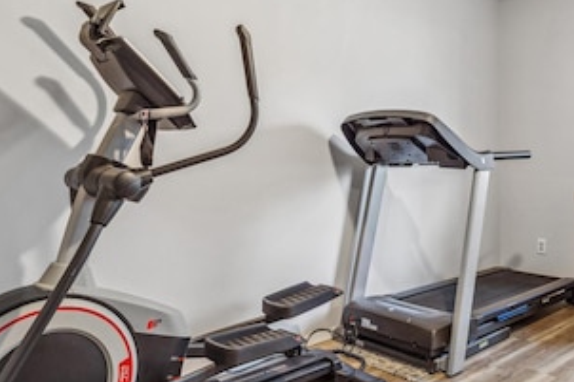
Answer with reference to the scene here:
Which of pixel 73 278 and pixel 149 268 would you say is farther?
pixel 149 268

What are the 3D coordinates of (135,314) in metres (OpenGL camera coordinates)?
(-0.53, -0.44, -2.28)

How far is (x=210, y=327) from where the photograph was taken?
3.09m

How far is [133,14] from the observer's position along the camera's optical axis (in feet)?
9.12

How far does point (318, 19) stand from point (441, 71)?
1240 millimetres

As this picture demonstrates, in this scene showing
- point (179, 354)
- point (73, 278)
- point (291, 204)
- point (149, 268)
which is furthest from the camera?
point (291, 204)

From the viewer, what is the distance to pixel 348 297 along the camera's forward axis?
344cm

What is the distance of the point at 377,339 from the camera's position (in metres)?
3.24

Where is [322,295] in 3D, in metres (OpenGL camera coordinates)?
(0.19, -0.49, -2.80)

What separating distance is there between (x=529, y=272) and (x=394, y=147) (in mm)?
2087

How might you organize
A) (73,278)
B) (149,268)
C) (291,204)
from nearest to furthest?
1. (73,278)
2. (149,268)
3. (291,204)

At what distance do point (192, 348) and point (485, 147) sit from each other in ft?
9.94

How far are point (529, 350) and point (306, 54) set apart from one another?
7.09ft

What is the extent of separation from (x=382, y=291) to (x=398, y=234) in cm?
41

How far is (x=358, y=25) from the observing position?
3.63 m

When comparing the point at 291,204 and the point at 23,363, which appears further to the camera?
the point at 291,204

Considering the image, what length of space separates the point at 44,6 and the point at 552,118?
355 centimetres

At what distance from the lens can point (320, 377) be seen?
2.83 meters

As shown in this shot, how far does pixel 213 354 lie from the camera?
2525 mm

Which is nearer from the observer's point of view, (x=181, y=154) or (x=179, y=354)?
(x=179, y=354)

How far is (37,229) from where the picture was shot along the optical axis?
2595 mm

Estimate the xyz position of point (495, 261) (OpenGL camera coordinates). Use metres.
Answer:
(1.78, -0.60, -4.69)

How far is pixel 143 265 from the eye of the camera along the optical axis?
9.35ft
